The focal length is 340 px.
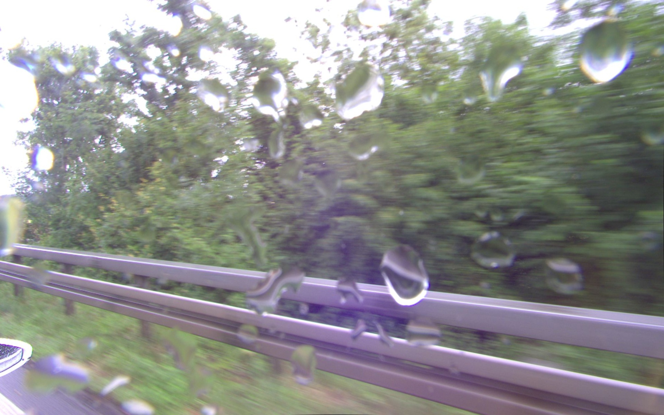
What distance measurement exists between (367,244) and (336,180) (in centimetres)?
158

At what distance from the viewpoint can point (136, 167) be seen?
28.4ft

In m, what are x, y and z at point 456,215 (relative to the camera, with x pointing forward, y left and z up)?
(4.62, -1.69, -0.02)

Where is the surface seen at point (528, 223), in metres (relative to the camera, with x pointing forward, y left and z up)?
(5.47, -3.15, -0.15)

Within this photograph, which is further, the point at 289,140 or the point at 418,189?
the point at 289,140

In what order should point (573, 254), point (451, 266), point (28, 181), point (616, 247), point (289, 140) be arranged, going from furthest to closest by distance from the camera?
point (28, 181) → point (289, 140) → point (451, 266) → point (573, 254) → point (616, 247)

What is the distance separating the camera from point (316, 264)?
18.5 ft

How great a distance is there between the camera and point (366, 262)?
15.3 ft

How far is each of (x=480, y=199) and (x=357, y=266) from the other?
2.19m

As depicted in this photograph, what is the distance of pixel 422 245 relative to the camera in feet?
16.1

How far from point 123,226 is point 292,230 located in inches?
162

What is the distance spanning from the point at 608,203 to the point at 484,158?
1986 mm

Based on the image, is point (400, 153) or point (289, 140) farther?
point (289, 140)

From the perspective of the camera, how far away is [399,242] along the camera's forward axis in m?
4.83

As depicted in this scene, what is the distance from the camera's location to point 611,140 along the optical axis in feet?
10.1

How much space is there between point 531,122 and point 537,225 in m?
2.46

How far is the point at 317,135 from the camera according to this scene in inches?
279

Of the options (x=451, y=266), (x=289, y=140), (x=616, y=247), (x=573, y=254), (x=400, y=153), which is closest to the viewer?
(x=616, y=247)

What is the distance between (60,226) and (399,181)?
10693mm

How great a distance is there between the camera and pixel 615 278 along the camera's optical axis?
3494 millimetres

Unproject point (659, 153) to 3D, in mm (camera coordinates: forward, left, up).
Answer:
(3478, -3348, 594)

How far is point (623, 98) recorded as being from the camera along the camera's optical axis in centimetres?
313

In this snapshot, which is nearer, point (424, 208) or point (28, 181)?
point (424, 208)
